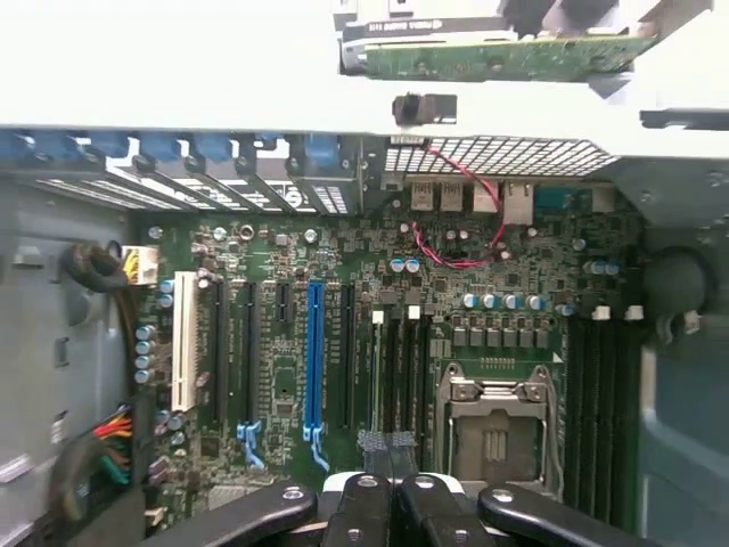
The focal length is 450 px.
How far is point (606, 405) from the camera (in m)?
0.285
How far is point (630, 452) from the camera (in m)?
0.285
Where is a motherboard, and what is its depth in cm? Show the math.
Location: (312, 348)
Endpoints: (138, 367), (569, 335)
Apparent size = √((569 - 138)² + (367 - 335)²) = 432 px
Physical size ≈ 27.5 cm
Depth = focal length · physical size / apparent size = 450 · 27.5 / 432 = 28.6 cm
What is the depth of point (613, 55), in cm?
23.7
